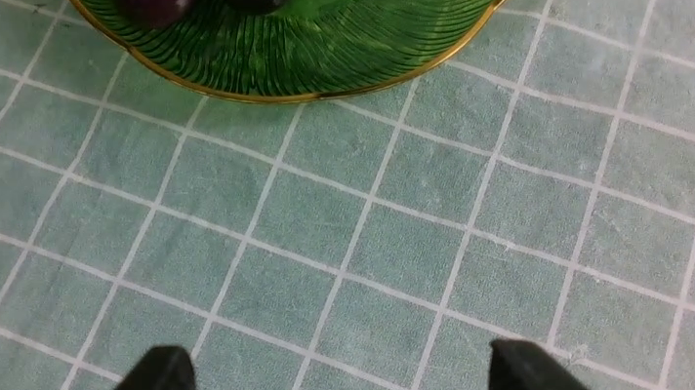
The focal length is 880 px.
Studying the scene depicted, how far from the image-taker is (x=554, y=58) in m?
0.444

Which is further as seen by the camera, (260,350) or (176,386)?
(260,350)

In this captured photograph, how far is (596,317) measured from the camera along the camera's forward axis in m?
0.396

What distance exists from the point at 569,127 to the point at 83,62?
246 millimetres

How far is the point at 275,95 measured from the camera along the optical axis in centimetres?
43.0

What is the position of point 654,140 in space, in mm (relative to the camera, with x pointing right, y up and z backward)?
(145, 26, -426)

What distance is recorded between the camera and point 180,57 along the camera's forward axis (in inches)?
17.33

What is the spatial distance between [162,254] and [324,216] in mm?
78

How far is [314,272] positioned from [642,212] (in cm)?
15.3

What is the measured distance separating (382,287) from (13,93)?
0.214 metres

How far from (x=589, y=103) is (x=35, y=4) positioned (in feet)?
0.956

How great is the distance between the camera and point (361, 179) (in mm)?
424

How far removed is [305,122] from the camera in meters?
0.431

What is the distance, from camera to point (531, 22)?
1.475ft

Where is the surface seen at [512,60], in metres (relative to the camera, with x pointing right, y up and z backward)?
(0.082, 0.067, -0.443)

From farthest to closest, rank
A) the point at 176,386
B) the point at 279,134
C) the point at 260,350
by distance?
the point at 279,134 > the point at 260,350 > the point at 176,386

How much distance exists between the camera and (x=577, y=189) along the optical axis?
41.8 centimetres

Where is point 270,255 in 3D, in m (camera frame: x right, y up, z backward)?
(-0.036, -0.028, -0.411)

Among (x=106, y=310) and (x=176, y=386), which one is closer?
(x=176, y=386)

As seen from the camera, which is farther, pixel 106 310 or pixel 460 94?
pixel 460 94

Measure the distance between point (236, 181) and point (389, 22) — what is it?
0.377 ft

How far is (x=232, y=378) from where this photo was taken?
389 mm

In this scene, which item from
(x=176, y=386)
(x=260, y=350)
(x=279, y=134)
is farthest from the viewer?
(x=279, y=134)
